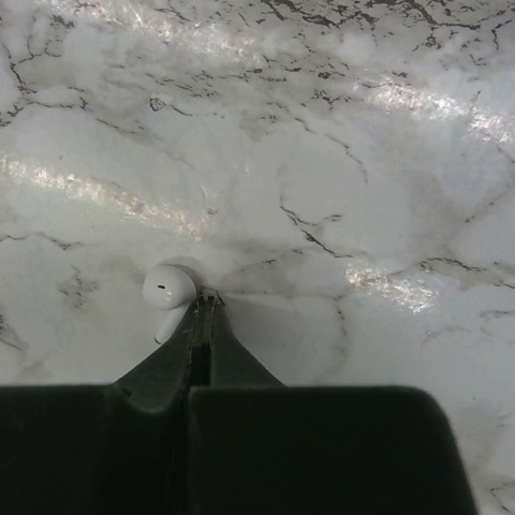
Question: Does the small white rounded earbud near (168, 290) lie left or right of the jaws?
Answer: Left.

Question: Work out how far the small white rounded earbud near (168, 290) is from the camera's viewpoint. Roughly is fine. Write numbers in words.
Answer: Fifteen centimetres.

